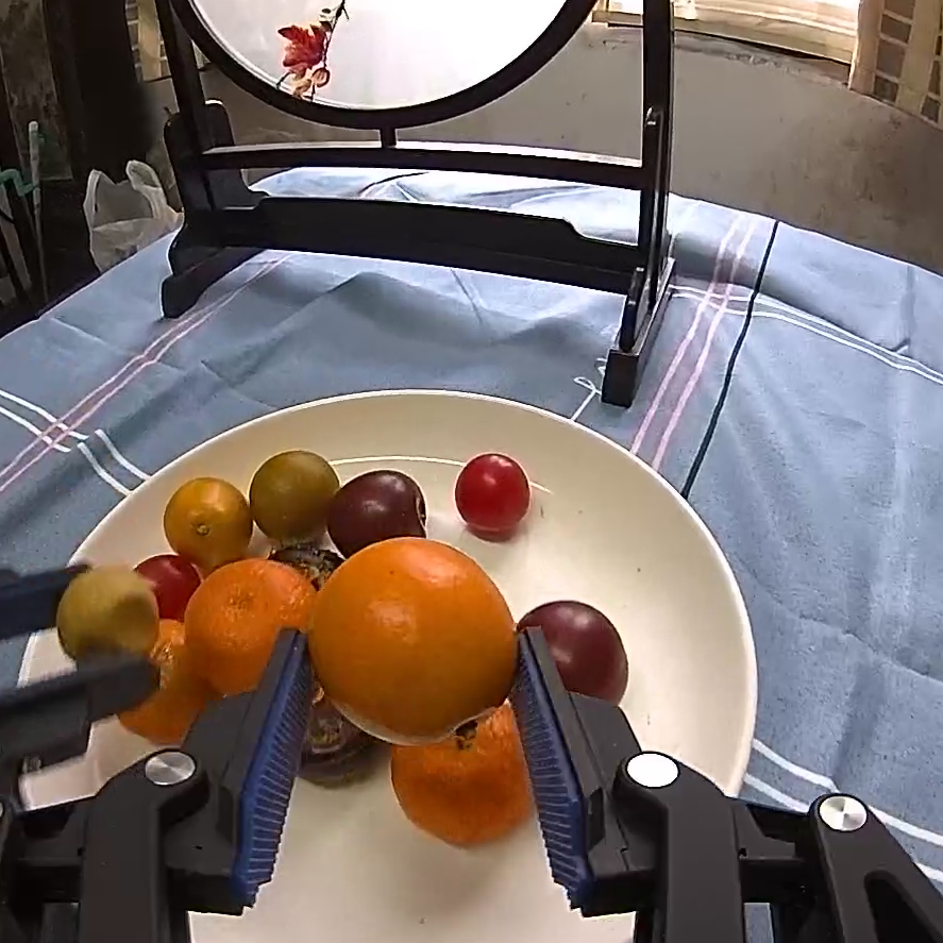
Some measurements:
> If the red fruit near (170, 574) were picked up and set down at the white plate near (383, 935), which way would it have moved across the image: left or right?
Right
> Answer down or up: on screen, which way is the red tomato near (494, 492) from the white plate near (383, 935)?
Up
> Would a finger opening of 4.6 centimeters be too small for the red tomato near (494, 492)?
No
> The white plate near (383, 935) stays put; to reach it, must the red fruit near (170, 574) move farther from the camera or closer to it?
Closer
> To reach the red fruit near (170, 574) in this image, which way should the white plate near (383, 935) go vertically?
Up
> Against the red fruit near (170, 574), is the red tomato near (494, 492) positioned right or left in this shot?
Right
